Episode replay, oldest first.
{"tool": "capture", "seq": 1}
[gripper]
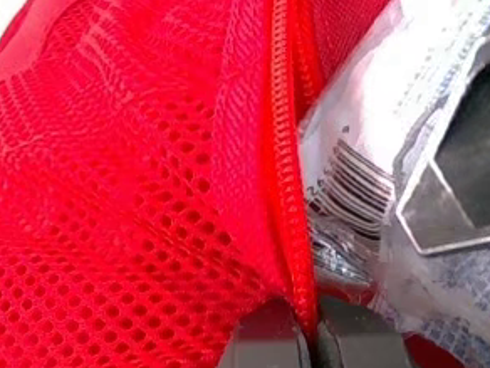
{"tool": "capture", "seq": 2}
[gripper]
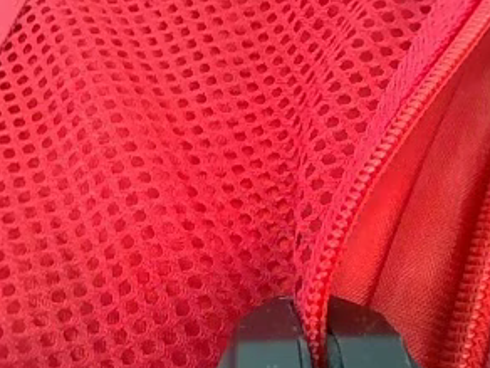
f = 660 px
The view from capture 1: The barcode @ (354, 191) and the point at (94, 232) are 0.052 m apart.
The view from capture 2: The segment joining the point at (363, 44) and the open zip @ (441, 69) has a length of 0.023 m.
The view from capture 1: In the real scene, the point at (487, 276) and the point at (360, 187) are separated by 0.024 m, point to point.
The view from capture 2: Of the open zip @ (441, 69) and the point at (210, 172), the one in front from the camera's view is the open zip @ (441, 69).
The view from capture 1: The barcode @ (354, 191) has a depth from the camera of 0.102 m.
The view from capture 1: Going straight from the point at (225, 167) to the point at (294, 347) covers 0.043 m.
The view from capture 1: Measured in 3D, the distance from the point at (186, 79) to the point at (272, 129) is 0.041 m.
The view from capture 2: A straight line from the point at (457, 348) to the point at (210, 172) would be 0.055 m long.
